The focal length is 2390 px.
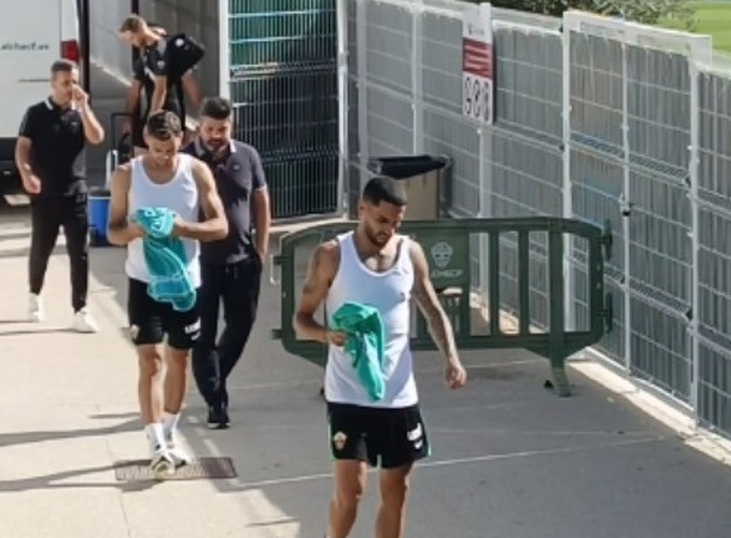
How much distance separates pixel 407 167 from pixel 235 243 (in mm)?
4244

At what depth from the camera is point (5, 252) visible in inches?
778

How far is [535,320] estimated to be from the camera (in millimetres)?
14957

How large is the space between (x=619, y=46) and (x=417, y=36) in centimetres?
459

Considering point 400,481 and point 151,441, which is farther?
point 151,441

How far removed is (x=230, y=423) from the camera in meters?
12.9

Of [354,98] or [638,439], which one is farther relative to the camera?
[354,98]

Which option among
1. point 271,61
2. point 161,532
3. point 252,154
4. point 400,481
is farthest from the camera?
point 271,61

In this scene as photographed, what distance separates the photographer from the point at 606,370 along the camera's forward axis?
555 inches

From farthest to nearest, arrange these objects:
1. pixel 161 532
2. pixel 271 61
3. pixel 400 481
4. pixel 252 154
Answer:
pixel 271 61, pixel 252 154, pixel 161 532, pixel 400 481

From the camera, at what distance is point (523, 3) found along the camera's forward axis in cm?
2510

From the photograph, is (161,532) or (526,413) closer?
(161,532)

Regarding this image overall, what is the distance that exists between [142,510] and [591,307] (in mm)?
3678

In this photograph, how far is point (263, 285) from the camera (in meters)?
17.7

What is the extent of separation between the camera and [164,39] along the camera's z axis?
19.9 meters

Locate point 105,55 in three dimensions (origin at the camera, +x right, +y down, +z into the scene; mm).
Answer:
(-4183, -3437, 38457)

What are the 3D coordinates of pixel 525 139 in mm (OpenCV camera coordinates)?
(1017, -825, 15200)

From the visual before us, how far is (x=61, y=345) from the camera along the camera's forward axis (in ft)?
50.4

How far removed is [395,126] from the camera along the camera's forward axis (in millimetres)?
18953

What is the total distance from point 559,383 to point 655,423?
3.13ft

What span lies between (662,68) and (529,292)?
7.60ft

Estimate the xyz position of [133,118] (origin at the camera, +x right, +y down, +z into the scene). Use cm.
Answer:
(-195, -126, 2010)

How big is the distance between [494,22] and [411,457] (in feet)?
23.8
